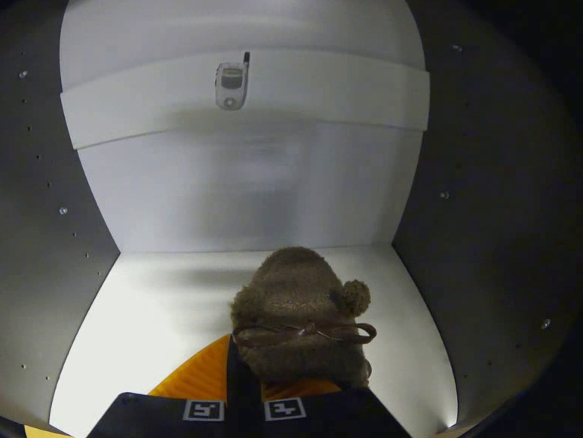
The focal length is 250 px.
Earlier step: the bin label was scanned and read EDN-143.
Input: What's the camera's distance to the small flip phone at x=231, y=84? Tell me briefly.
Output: I'd estimate 0.158 metres.
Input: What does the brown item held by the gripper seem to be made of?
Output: Soft, fuzzy plush fabric
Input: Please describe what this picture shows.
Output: A gripper with orange fingers is at a brown plush item with a thin bow, inside a white-lined space with dark side walls and a picture of a mobile phone on the back.
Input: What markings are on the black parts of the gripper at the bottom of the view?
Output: They carry square black and white marker patterns.
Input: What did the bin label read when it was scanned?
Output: The bin label read EDN-143.
